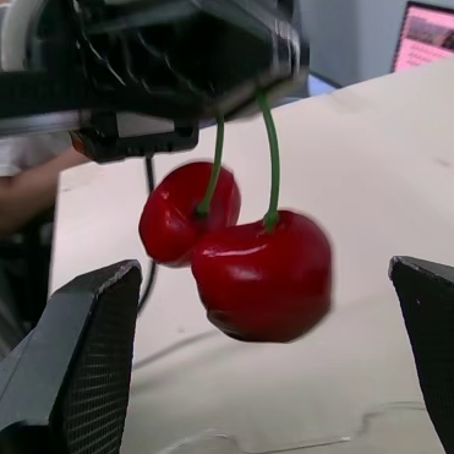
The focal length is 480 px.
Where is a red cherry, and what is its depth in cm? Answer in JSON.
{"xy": [263, 283], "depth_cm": 9.1}
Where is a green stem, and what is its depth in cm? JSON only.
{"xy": [203, 209], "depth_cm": 12.4}
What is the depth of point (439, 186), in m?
0.430
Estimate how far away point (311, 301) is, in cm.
9.4
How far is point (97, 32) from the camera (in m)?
0.123
